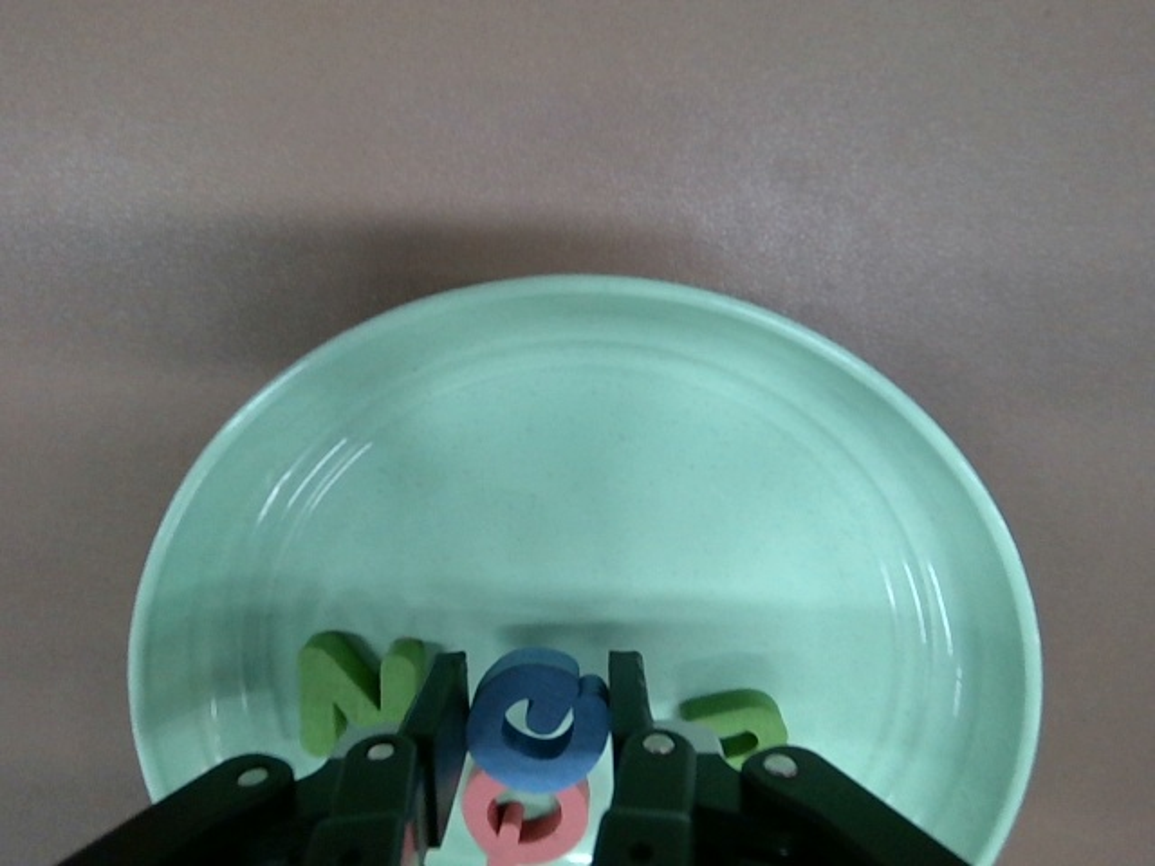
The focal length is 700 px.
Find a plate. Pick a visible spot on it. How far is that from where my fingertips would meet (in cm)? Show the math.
Where the fingertips would meet: at (535, 690), depth ≈ 16.4 cm
Plate: at (583, 468), depth ≈ 16.2 cm
Forward = object depth − fingertip depth = 16.2 − 16.4 = -0.2 cm
Right of the fingertips ≈ 1.1 cm
Down from the fingertips ≈ -5.2 cm
Total distance = √(forward² + right² + down²) = √((-0.2)² + 1.1² + (-5.2)²) = 5.3 cm
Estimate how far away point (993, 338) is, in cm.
15.6
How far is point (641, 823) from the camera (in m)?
0.090
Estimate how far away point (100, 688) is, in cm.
18.3
